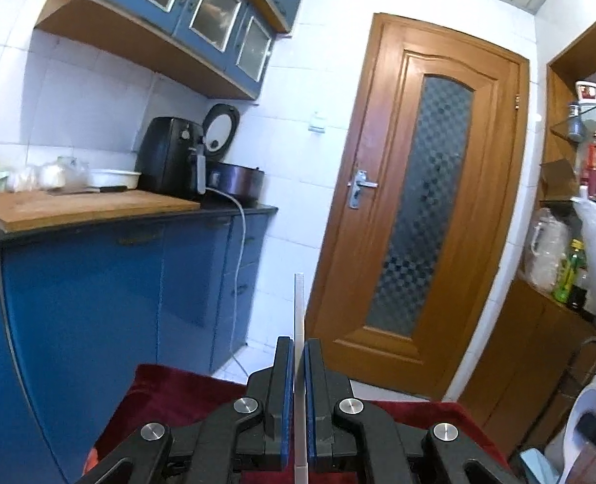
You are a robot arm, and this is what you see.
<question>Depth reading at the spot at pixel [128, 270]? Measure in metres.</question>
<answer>about 0.63 metres</answer>
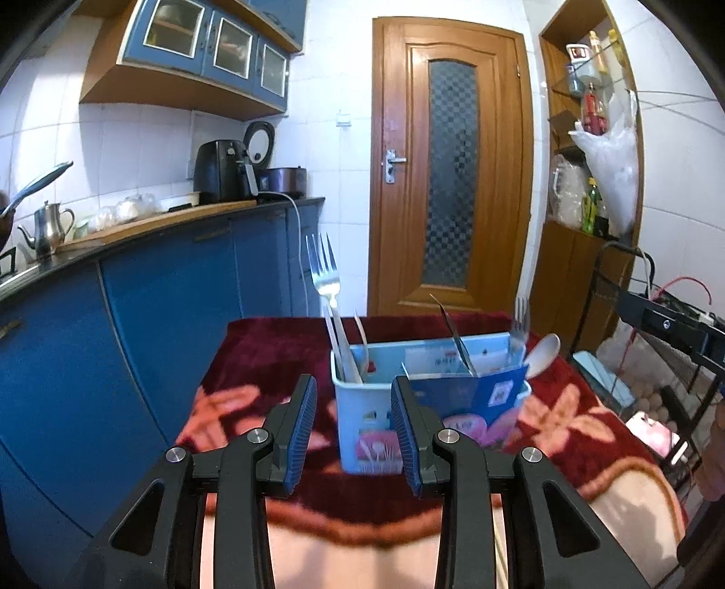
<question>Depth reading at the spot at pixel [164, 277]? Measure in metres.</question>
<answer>about 0.55 metres</answer>
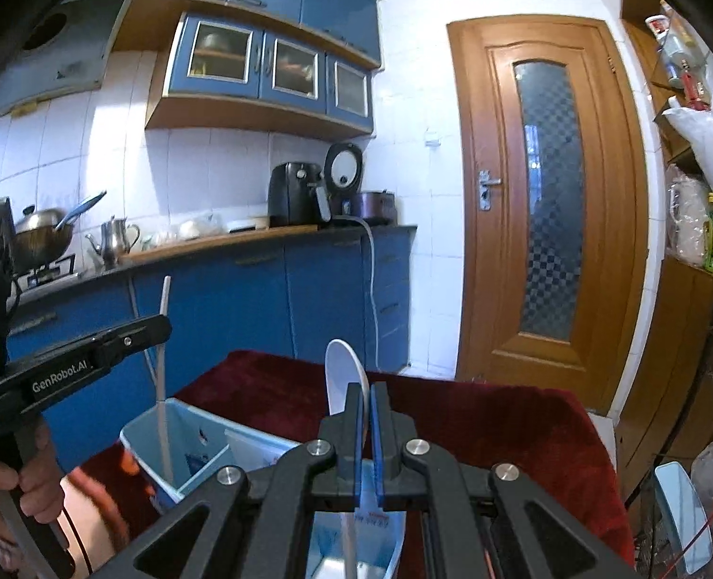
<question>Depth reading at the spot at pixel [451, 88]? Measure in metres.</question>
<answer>about 1.12 metres</answer>
